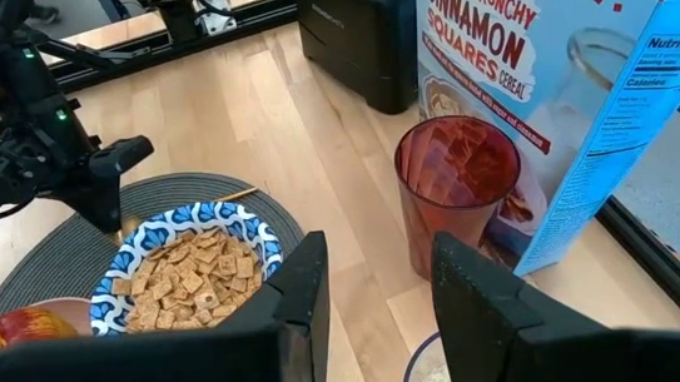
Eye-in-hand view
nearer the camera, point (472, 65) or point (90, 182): point (472, 65)
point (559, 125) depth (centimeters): 25.2
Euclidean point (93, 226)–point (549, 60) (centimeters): 51.2
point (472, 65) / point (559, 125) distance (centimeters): 8.5
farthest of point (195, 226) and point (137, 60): point (137, 60)
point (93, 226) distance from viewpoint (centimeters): 49.5
